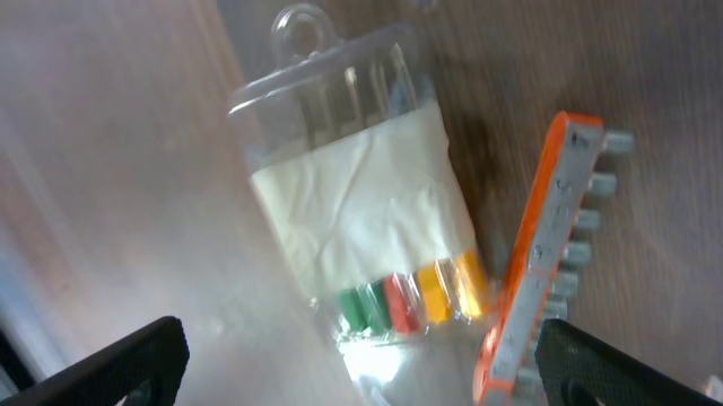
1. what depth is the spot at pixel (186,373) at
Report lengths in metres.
0.235
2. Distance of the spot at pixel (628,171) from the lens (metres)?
0.127
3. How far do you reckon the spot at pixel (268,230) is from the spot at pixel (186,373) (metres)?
0.132
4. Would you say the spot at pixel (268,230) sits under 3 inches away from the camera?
No
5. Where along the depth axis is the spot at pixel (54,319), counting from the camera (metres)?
0.256
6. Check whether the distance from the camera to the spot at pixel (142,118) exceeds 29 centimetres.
No
